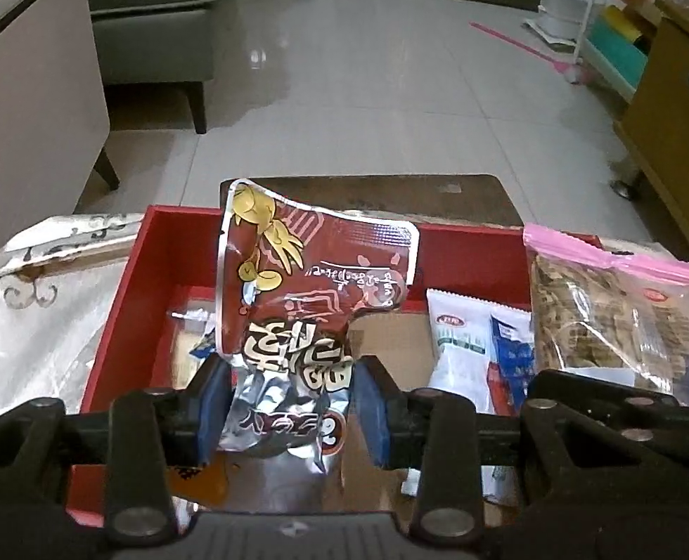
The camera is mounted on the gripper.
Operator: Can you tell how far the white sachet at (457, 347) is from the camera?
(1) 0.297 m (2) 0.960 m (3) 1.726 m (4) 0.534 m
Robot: 1
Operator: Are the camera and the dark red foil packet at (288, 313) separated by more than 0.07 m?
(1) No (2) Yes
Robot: 2
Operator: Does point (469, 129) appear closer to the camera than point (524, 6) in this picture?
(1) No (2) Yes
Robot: 2
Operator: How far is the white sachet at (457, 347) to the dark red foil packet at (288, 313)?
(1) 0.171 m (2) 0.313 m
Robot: 1
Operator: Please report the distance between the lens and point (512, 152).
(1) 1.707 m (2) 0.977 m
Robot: 2
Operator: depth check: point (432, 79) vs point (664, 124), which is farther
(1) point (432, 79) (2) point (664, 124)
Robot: 1
